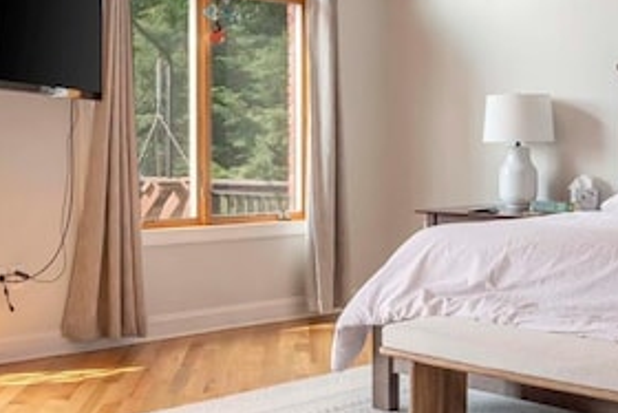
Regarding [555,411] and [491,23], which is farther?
[491,23]

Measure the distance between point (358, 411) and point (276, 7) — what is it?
9.65ft

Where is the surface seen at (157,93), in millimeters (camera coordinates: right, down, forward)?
(-833, -621, 5433)

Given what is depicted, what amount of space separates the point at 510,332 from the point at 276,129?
121 inches

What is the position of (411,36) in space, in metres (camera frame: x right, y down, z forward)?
(0.65, -1.09, 6.52)

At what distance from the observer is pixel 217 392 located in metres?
4.21

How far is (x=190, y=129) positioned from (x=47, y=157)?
3.47 feet

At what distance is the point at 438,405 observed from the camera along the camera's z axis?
11.2 feet

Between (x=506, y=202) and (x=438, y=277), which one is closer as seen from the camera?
(x=438, y=277)

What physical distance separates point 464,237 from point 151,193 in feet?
7.14

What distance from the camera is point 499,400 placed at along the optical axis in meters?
4.16

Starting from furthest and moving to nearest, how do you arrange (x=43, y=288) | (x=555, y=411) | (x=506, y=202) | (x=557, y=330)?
(x=506, y=202)
(x=43, y=288)
(x=555, y=411)
(x=557, y=330)

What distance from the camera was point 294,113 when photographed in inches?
243

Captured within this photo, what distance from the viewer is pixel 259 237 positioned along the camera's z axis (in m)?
5.87

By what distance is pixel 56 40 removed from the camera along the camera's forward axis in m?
4.23

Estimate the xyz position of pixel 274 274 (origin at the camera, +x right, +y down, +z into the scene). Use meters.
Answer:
(-0.21, 0.40, 5.96)

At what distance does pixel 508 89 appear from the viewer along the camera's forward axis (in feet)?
20.0

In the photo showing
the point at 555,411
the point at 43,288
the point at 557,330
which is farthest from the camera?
the point at 43,288

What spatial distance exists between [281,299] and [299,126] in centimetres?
106

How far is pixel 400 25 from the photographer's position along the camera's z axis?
6566 millimetres

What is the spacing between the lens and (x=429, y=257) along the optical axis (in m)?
3.83

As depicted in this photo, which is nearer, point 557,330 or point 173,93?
point 557,330

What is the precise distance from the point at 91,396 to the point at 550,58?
3331 millimetres
